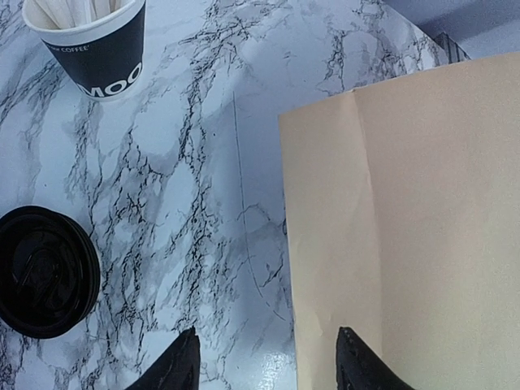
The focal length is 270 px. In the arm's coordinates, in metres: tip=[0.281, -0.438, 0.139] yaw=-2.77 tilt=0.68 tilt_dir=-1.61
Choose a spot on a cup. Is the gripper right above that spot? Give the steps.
Cup: at (100, 53)
Going straight down, the gripper lands at: (220, 294)
Error right in the image: about -0.097 m
Error up in the image: about 0.157 m
Image right, in the arm's axes = (cos(yaw), sin(yaw)) = (cos(-2.77), sin(-2.77)) = (-0.932, -0.363)
Image up, in the arm's axes = (-sin(yaw), cos(yaw)) = (0.363, -0.932)
Move = error right * image right + error up * image up = -0.097 * (-0.932, -0.363) + 0.157 * (0.363, -0.932) = (0.147, -0.111) m
Goal = tip + move = (0.281, -0.438) + (0.147, -0.111) = (0.428, -0.549) m
Distance to move = sqrt(0.147^2 + (-0.111)^2) = 0.184 m
Lined up (within 0.02 m)? 0.184 >= 0.02, so no
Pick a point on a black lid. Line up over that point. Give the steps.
Black lid: at (49, 264)
Going straight down, the gripper lands at: (220, 294)
Error right in the image: about -0.132 m
Error up in the image: about 0.020 m
Image right, in the arm's axes = (cos(yaw), sin(yaw)) = (cos(-2.77), sin(-2.77)) = (-0.932, -0.363)
Image up, in the arm's axes = (-sin(yaw), cos(yaw)) = (0.363, -0.932)
Move = error right * image right + error up * image up = -0.132 * (-0.932, -0.363) + 0.020 * (0.363, -0.932) = (0.130, 0.029) m
Goal = tip + move = (0.281, -0.438) + (0.130, 0.029) = (0.411, -0.409) m
Distance to move = sqrt(0.130^2 + 0.029^2) = 0.133 m
Lined up to begin with (within 0.02 m)? 0.133 >= 0.02, so no
